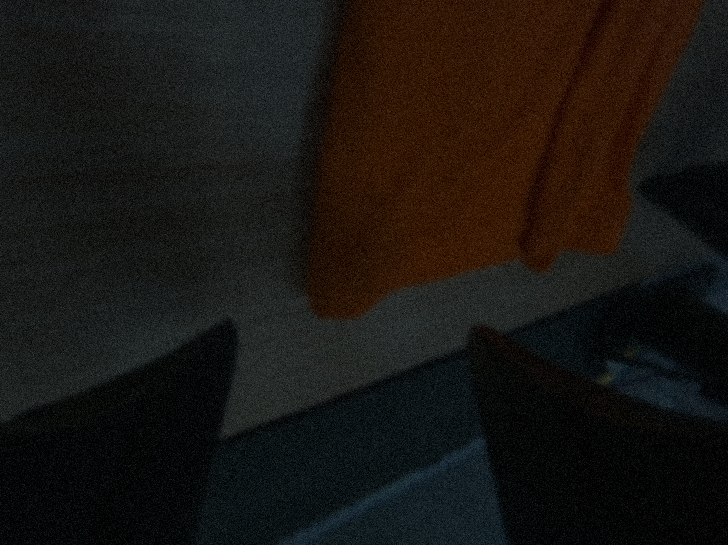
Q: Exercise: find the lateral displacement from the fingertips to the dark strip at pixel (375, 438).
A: 1.0 centimetres right
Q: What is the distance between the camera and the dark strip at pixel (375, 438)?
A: 27.1 centimetres
